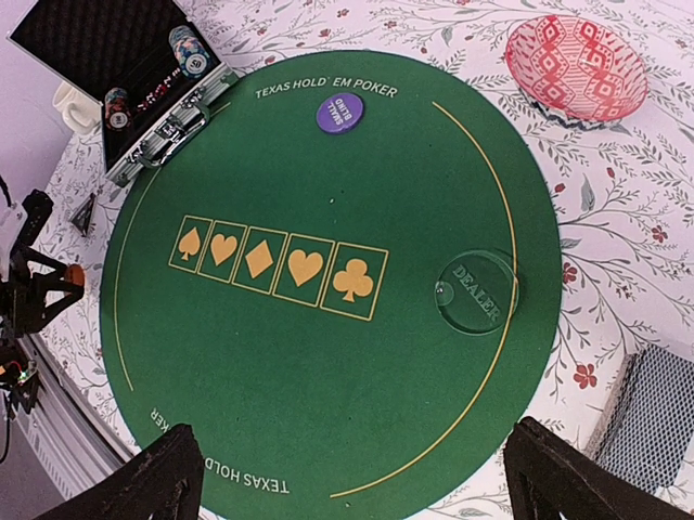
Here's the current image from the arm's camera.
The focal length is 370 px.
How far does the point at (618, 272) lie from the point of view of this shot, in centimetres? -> 22.2
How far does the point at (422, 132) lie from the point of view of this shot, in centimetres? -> 30.2
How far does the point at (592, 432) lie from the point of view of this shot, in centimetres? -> 19.9
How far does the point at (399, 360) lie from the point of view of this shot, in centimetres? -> 25.8
